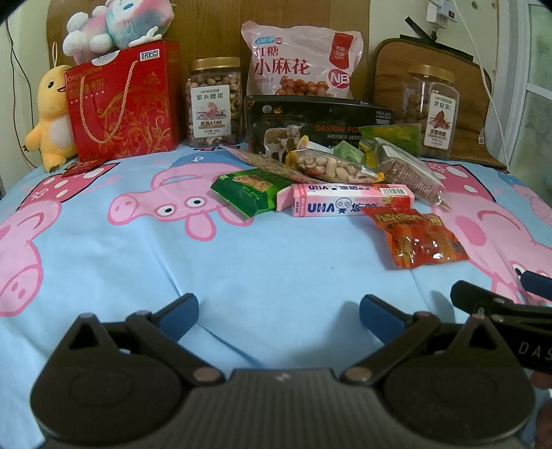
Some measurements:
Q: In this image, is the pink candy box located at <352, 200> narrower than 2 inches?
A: yes
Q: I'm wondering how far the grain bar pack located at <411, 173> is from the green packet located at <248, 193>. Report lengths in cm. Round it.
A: 16 centimeters
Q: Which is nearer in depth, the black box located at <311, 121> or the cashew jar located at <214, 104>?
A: the black box
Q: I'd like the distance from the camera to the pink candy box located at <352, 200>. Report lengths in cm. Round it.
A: 21 centimeters
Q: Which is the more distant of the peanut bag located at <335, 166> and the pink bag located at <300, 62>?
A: the pink bag
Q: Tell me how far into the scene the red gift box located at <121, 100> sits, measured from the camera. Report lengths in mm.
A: 308 millimeters
